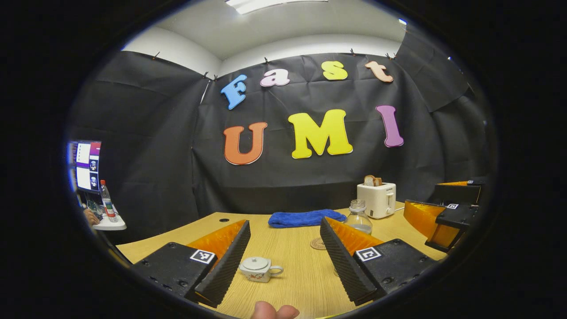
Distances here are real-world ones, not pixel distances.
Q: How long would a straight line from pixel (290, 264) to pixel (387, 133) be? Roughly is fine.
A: 0.83 metres.
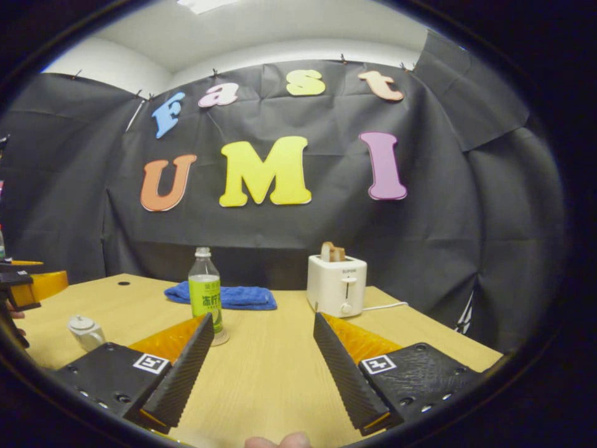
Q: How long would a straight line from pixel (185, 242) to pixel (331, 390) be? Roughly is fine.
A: 0.77 metres.
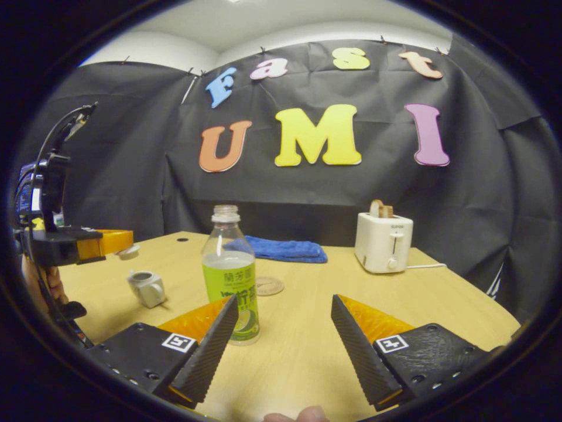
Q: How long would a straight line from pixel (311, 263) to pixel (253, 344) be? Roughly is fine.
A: 0.37 metres.
